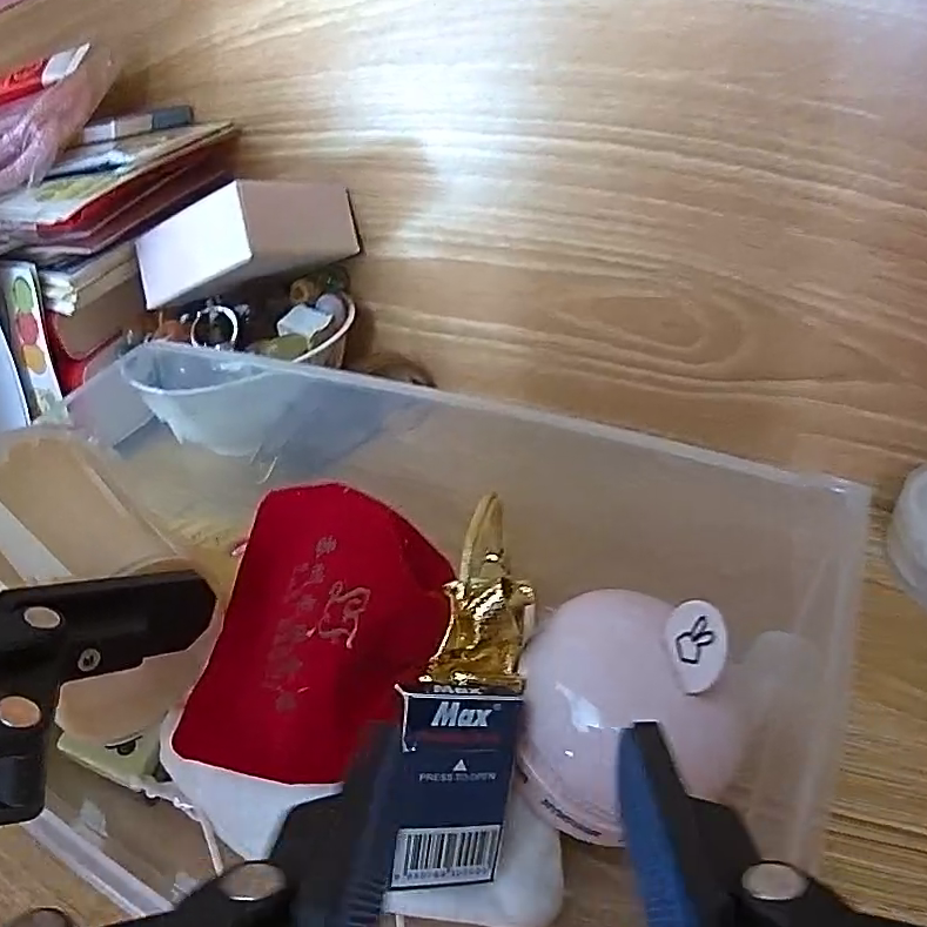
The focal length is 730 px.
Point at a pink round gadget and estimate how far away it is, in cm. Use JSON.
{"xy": [612, 679], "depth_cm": 15.7}
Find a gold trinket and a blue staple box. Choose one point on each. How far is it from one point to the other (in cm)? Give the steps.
Gold trinket: pixel (482, 610), depth: about 16.1 cm
Blue staple box: pixel (452, 797), depth: about 14.8 cm
Gap across the image: about 4.0 cm
Depth gap = 16.1 - 14.8 = 1.3 cm
Distance = sqrt(gap across the image^2 + depth gap^2) = sqrt(4.0^2 + 1.3^2) = 4.2 cm
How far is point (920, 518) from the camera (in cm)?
24.2
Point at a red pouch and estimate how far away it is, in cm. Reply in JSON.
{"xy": [307, 657], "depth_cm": 15.5}
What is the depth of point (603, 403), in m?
0.31
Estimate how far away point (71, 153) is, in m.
0.25
